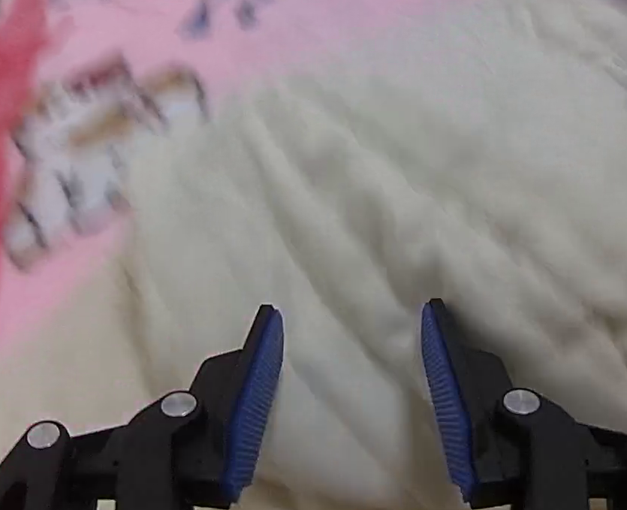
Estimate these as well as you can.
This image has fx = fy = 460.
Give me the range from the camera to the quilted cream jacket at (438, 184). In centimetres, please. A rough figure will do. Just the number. 15
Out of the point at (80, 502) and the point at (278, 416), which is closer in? point at (80, 502)
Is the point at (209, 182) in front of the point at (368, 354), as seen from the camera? Nope.
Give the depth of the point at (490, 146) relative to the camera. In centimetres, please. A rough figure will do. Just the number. 15
